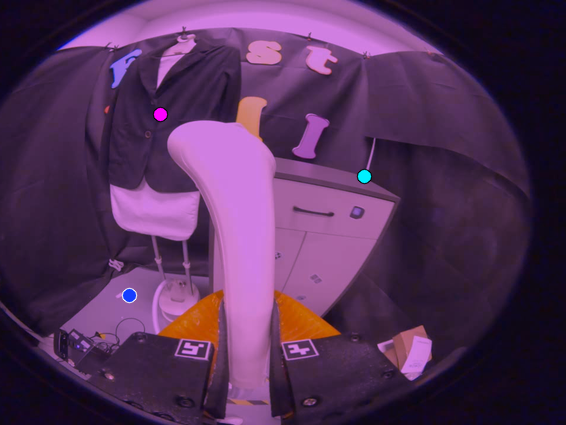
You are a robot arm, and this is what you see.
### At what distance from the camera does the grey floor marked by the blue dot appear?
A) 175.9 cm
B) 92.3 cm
B

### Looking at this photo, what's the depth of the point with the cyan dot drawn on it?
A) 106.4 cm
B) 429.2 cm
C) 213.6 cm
A

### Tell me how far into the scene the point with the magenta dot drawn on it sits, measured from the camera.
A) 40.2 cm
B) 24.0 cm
A

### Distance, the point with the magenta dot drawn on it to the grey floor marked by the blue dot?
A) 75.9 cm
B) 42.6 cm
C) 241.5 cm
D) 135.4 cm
D

